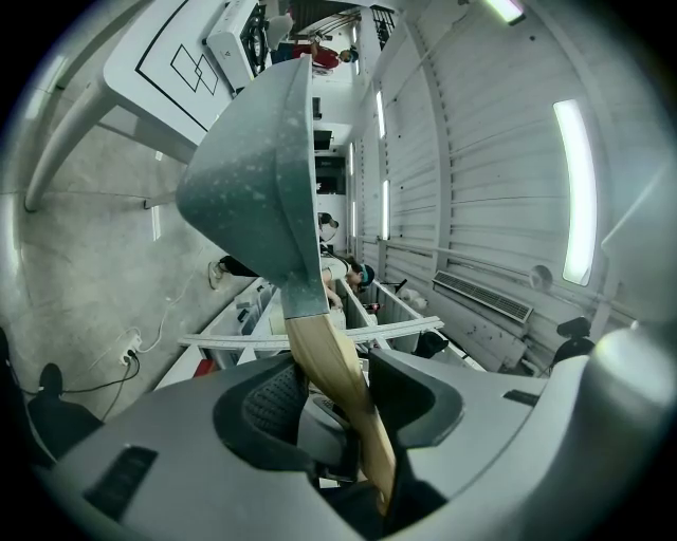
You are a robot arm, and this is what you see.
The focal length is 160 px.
The spot at (336, 132) sits 4.2 metres from the camera.
The spot at (345, 179) sits 5.4 metres from the camera.
The spot at (458, 286) sits 1.6 metres from the camera.
The spot at (227, 278) sits 1.7 metres from the camera.
The spot at (426, 247) sits 2.3 metres from the camera.
The spot at (473, 169) sits 1.4 metres from the camera.
